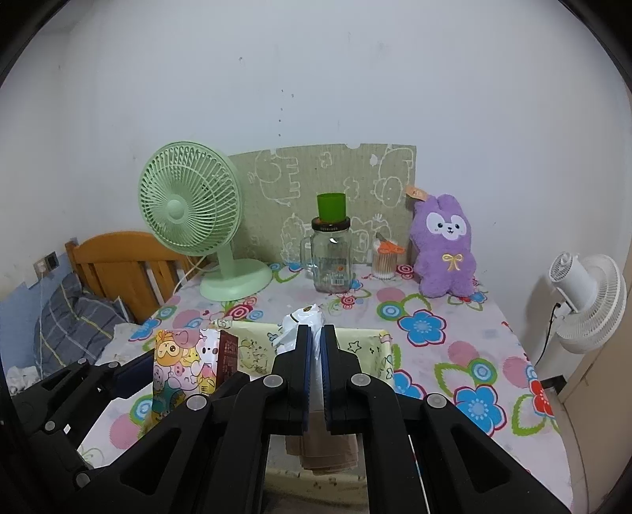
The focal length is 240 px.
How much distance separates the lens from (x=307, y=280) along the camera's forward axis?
0.531m

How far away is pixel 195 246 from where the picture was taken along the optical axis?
0.402m

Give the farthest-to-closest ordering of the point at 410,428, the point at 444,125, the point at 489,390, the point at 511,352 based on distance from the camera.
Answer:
the point at 444,125 > the point at 511,352 > the point at 489,390 > the point at 410,428

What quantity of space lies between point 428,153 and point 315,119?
258 mm

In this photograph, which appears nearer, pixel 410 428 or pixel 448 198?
pixel 410 428

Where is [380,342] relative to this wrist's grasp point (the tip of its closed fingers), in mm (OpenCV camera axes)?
(62, 33, 93)

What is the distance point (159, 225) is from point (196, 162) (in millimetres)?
140

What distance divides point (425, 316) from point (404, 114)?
1.360ft

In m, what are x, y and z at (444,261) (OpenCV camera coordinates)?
(0.243, -0.017, 0.410)

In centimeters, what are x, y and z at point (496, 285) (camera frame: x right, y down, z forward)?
(51.7, 4.2, 54.8)

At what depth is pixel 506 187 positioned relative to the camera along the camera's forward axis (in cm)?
43.1

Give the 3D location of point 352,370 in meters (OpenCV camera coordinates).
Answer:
(0.015, 0.038, 0.085)

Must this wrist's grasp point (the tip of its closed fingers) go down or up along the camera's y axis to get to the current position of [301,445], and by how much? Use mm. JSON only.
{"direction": "down", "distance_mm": 52}

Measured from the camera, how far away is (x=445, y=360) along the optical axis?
29.1 cm

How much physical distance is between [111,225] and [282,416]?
99.0cm

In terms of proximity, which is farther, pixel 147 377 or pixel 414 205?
pixel 414 205

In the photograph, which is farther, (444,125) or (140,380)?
(444,125)

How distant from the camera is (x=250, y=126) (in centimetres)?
48.2

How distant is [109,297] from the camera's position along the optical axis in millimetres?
830

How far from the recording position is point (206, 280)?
1.713ft

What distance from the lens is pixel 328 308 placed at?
1.423ft

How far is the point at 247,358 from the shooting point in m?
0.269

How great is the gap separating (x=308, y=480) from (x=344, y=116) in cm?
57.3

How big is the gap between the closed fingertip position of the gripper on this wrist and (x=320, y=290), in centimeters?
35.3

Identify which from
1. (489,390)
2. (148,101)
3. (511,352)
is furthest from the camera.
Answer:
(148,101)

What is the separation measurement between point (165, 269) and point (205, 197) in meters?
0.461

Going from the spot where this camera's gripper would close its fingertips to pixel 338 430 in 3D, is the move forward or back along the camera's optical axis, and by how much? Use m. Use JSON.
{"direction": "back", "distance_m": 0.063}
